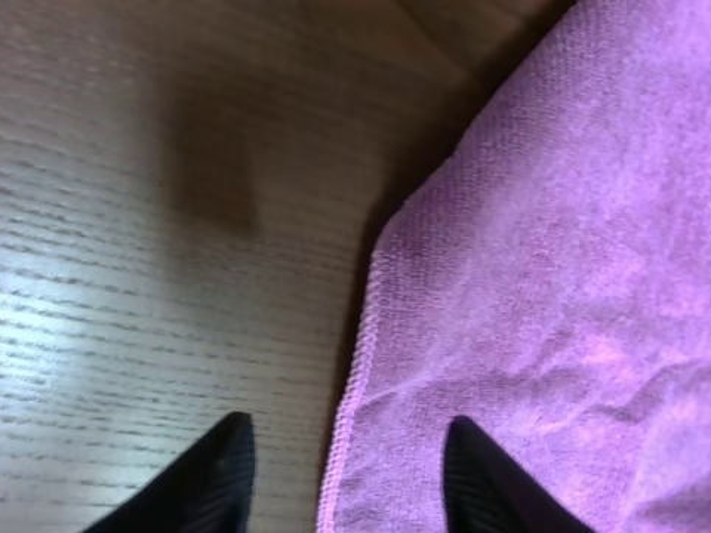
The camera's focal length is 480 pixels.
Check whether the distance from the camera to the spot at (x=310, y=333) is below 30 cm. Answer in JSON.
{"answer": true}

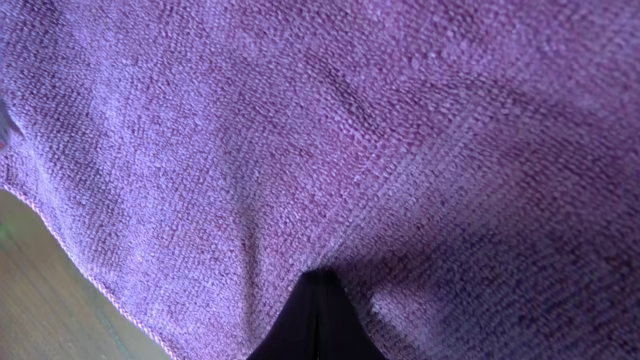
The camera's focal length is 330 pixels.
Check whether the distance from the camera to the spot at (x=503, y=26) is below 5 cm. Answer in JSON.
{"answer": false}

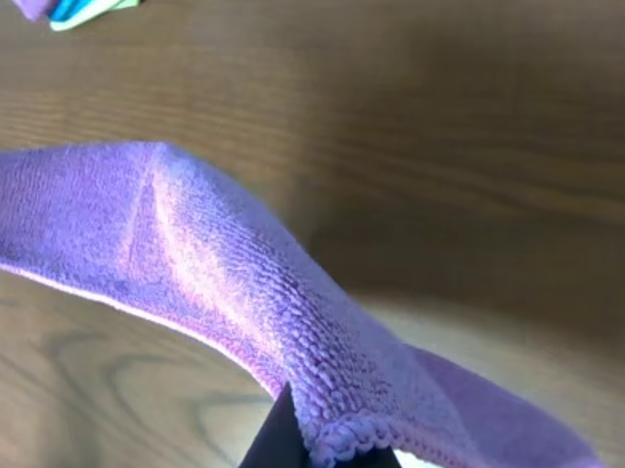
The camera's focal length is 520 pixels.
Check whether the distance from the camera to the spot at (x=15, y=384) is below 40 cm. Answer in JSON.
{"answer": false}

